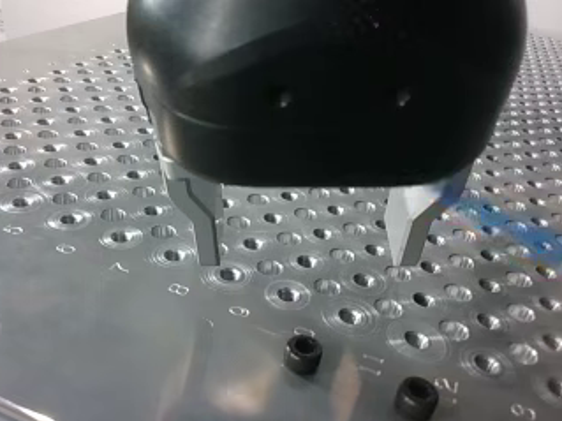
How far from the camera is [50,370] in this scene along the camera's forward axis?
0.128m

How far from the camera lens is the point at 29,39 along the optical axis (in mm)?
348

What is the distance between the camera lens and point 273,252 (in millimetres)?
184

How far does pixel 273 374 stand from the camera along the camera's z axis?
137 millimetres

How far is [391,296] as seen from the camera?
0.173 metres

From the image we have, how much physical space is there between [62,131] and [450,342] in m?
0.185

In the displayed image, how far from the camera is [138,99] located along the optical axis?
11.31 inches

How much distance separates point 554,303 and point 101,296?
14.7 cm

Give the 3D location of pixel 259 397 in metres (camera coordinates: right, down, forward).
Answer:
(-0.005, 0.046, 0.130)

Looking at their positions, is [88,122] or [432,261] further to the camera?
[88,122]

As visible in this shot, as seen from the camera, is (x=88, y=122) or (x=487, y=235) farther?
(x=88, y=122)

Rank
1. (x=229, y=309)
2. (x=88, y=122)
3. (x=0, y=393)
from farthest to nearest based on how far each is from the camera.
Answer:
(x=88, y=122)
(x=229, y=309)
(x=0, y=393)

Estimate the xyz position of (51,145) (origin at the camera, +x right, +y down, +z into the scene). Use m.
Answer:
(-0.098, -0.028, 0.228)

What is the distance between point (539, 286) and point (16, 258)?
0.572 feet

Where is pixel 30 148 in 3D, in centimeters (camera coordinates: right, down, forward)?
(-10.4, -2.6, 22.2)

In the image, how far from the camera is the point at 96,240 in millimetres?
175

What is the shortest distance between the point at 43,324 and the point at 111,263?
31 millimetres

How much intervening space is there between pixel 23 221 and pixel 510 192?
0.208 metres

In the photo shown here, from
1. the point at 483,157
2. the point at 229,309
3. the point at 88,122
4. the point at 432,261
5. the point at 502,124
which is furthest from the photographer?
the point at 502,124

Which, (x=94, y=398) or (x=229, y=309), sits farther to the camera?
(x=229, y=309)

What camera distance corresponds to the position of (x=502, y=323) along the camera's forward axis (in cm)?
16.9

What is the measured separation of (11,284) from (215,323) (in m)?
0.060

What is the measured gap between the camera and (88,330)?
14.1 centimetres
